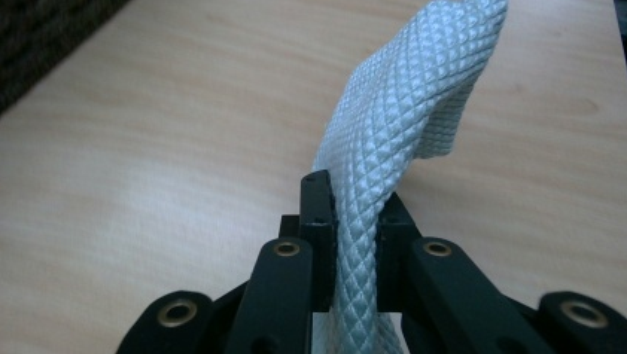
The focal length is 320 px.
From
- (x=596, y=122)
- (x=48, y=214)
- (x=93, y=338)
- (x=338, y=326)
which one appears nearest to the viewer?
(x=338, y=326)

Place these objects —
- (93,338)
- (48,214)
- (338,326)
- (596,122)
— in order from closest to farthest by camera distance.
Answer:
(338,326)
(93,338)
(48,214)
(596,122)

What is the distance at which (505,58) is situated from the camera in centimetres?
21.1

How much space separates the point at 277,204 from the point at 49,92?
160 millimetres

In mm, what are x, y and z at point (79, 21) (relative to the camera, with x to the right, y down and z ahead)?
(-153, -102, 210)

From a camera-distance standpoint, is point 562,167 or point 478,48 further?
point 562,167

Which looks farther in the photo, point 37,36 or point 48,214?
point 37,36

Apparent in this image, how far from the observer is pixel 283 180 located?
16.6 cm

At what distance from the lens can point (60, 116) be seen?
18.6 cm

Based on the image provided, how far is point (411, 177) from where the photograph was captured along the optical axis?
16.7 cm

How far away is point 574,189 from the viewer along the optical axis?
0.539ft

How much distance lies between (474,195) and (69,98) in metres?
0.24

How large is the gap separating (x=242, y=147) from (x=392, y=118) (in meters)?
0.11

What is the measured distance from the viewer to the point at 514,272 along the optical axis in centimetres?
14.4

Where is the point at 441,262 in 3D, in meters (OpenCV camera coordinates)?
(0.026, 0.017, 0.066)

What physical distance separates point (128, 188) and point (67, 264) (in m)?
0.04

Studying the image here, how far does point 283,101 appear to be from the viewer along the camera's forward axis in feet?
0.63

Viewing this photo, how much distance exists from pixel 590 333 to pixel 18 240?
0.675 feet

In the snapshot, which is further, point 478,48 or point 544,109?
point 544,109

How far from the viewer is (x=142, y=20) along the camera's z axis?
0.749ft

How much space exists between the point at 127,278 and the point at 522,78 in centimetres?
24.6

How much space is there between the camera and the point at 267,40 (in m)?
0.22

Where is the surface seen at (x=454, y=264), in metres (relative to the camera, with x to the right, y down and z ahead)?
(0.029, 0.018, 0.065)
